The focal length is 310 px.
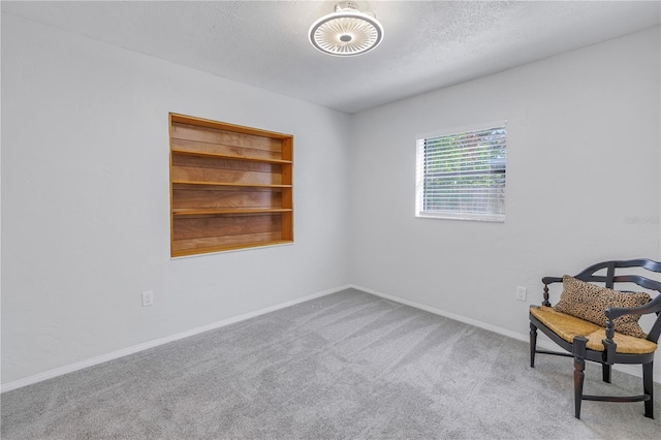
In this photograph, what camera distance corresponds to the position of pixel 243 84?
3.21 meters

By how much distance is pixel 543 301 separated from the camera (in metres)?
2.45

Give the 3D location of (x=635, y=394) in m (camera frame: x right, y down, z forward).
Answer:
(1.99, 1.13, 2.02)

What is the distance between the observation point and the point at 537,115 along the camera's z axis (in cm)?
265

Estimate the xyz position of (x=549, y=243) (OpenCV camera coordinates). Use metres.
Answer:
(1.85, 0.20, 2.62)

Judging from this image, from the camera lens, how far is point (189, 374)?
88.9 inches

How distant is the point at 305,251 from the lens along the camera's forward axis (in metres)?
3.89

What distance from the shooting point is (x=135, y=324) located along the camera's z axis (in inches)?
102

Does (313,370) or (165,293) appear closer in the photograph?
(313,370)

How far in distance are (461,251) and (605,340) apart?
1.53 meters

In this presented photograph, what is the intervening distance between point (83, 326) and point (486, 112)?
3.89 m

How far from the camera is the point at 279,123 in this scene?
11.6ft

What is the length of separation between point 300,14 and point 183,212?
188 centimetres

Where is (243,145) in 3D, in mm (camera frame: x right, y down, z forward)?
(-956, -820, 3404)

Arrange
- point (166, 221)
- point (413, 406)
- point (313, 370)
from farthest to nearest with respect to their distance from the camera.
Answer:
1. point (166, 221)
2. point (313, 370)
3. point (413, 406)

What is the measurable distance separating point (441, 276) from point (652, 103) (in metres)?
2.14

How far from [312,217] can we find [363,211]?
74 centimetres

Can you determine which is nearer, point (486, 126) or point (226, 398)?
point (226, 398)

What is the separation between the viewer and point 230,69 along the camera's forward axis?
2.87 meters

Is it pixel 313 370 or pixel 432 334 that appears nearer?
pixel 313 370

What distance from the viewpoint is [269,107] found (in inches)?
135

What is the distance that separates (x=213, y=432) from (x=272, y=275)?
1923 mm

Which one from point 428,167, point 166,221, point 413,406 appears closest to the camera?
point 413,406
